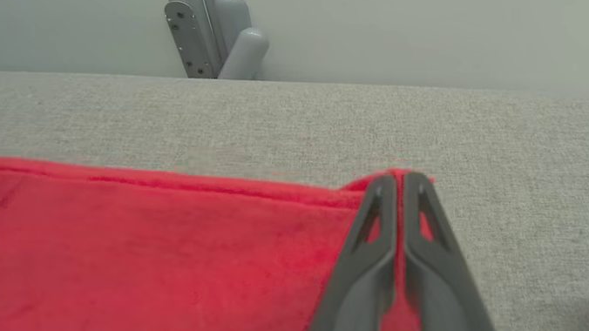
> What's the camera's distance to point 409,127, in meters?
Somewhere near 0.261 m.
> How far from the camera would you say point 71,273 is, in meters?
I'd say 0.194 m.
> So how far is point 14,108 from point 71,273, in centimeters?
About 14.1 cm.
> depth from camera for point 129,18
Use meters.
The depth is 0.602 m.
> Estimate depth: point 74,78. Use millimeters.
312 mm.
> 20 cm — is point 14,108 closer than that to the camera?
No
